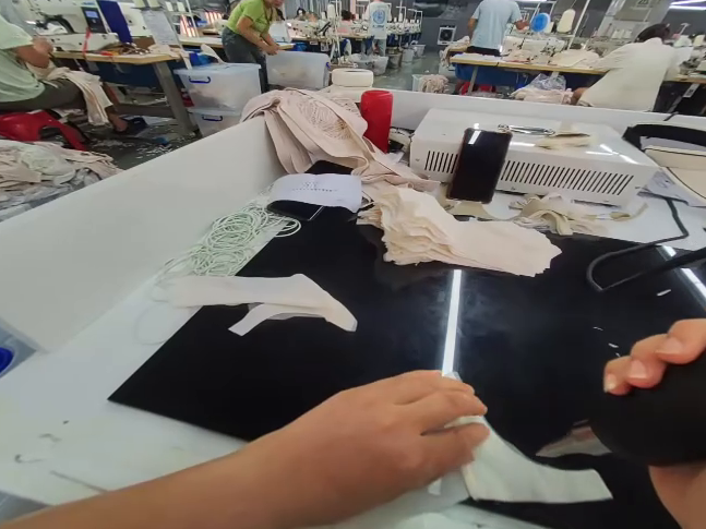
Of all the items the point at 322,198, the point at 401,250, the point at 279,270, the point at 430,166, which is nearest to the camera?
the point at 401,250

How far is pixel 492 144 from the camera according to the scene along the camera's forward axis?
50.0 cm

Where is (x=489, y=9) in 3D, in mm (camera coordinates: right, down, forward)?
(1385, -3448, 2789)

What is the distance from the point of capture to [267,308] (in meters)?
0.364

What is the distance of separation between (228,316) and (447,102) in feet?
2.331

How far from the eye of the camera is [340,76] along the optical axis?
2.037 feet

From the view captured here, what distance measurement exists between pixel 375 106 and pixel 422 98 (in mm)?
178

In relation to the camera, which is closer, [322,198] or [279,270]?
[322,198]

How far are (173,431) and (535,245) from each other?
44.2 cm

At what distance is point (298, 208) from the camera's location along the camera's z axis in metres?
0.489

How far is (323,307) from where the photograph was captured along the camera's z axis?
0.358m

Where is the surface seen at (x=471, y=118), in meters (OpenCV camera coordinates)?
(0.242, -0.395, 0.616)

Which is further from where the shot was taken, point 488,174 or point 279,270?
point 279,270

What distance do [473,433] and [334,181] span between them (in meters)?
0.419

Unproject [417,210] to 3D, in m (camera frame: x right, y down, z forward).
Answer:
(0.074, -0.083, 0.372)

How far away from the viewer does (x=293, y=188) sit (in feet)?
1.629

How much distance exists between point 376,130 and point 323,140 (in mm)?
171

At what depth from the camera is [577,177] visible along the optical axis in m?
0.523

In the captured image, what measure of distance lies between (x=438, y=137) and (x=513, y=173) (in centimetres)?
15.8

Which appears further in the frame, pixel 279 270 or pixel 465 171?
pixel 279 270

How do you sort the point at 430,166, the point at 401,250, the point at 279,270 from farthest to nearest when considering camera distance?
1. the point at 279,270
2. the point at 430,166
3. the point at 401,250

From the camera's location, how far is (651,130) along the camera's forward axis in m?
0.562

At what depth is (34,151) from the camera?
123.1 centimetres
